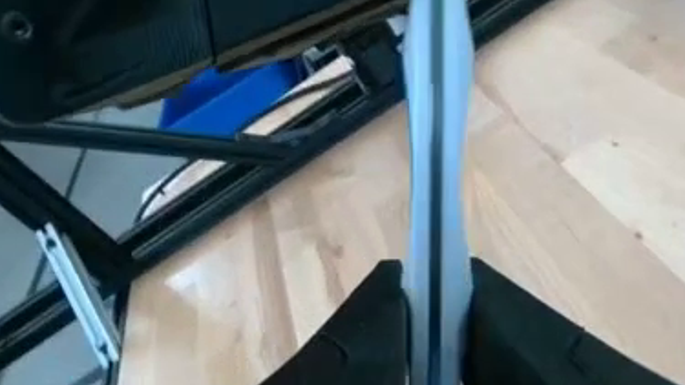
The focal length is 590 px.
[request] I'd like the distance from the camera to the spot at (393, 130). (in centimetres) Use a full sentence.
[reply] The distance between the lens and the spot at (393, 130) is 58.0 centimetres.
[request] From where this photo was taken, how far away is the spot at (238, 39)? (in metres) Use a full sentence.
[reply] The camera is separated from the spot at (238, 39) by 0.091 metres.
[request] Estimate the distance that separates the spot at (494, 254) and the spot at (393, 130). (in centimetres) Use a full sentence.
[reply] The estimated distance from the spot at (393, 130) to the spot at (494, 254) is 21.3 centimetres.
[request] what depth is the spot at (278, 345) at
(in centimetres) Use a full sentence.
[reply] The distance from the camera to the spot at (278, 345) is 46.0 centimetres.
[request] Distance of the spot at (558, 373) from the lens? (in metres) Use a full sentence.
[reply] From the lens, the spot at (558, 373) is about 0.064 metres away.
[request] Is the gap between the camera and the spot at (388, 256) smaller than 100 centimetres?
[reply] Yes
